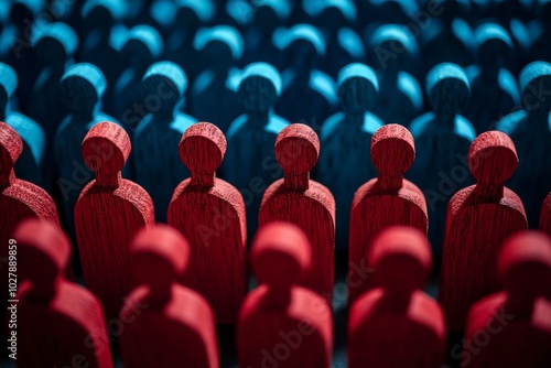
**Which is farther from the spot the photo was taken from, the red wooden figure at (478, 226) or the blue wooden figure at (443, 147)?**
the blue wooden figure

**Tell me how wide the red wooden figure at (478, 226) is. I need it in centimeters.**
2.0 centimeters

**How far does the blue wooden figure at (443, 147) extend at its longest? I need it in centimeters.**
6.0 centimeters

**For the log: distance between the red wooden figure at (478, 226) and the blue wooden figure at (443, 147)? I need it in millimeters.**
46 millimeters

